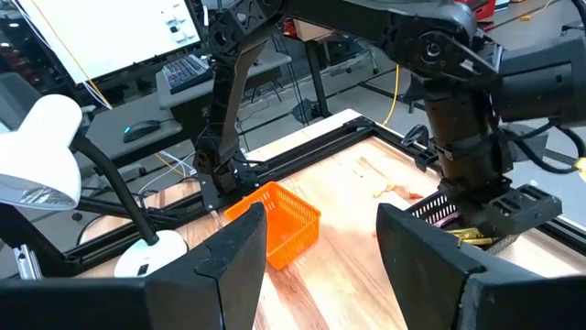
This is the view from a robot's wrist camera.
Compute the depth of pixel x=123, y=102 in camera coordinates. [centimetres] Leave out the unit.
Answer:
293.8
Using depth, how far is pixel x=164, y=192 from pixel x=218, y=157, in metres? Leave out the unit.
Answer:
0.293
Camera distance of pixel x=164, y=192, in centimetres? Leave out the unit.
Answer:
76.6
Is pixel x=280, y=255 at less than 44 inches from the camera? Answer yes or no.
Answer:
Yes.
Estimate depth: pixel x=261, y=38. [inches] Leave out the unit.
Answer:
15.1
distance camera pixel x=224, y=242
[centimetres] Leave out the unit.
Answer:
7.2
